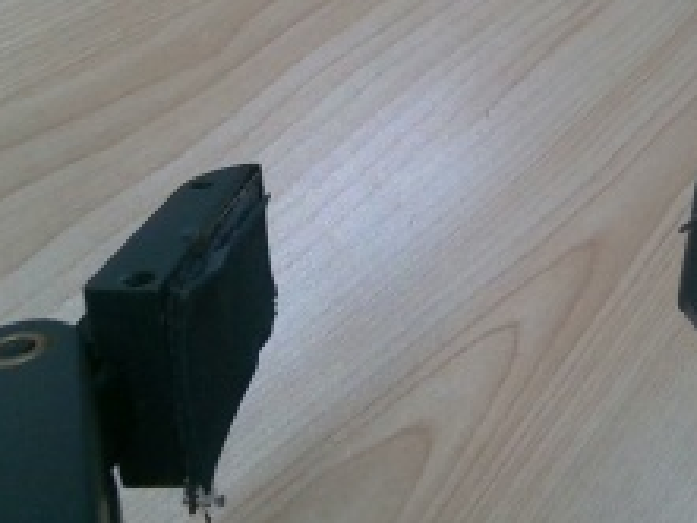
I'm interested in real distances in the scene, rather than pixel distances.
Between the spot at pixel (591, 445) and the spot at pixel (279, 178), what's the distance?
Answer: Approximately 11.2 cm.
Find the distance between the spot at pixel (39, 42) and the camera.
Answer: Depth: 20.5 cm.
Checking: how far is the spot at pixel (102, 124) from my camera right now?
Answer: About 19.6 cm from the camera.
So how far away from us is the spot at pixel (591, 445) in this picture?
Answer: About 17.6 cm.
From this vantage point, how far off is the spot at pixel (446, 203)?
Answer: Its depth is about 20.2 cm.
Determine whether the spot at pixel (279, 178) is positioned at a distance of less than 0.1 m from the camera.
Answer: Nope
